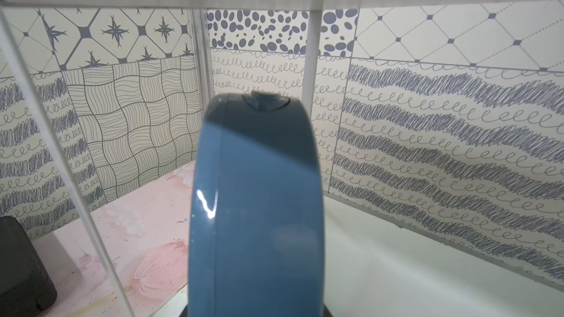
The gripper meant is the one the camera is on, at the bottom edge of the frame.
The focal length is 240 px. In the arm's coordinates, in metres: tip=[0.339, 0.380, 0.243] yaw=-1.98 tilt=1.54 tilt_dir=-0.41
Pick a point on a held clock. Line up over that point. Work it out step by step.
Held clock: pixel (259, 226)
Going straight down, the gripper lands at: (251, 313)
Gap right in the picture ≈ 0.003 m
Gap up in the picture ≈ -0.009 m (measured parallel to the ground, though from here the point appears above the landing spot)
Picture right, in the arm's axes = (cos(yaw), sin(yaw)) = (cos(-1.98), sin(-1.98)) = (-0.398, -0.917)
Picture up, in the arm's axes = (-sin(yaw), cos(yaw)) = (0.917, -0.398)
Move = gap right × picture right + gap up × picture up = 0.003 × (-0.398, -0.917) + (-0.009) × (0.917, -0.398) = (-0.009, 0.001) m
Target = tip + move = (0.339, 0.380) + (-0.009, 0.001) = (0.330, 0.381) m
Length of the move = √((-0.009)² + 0.001²) = 0.009 m
Lined up before moving (within 0.02 m)? 0.009 < 0.02, so yes
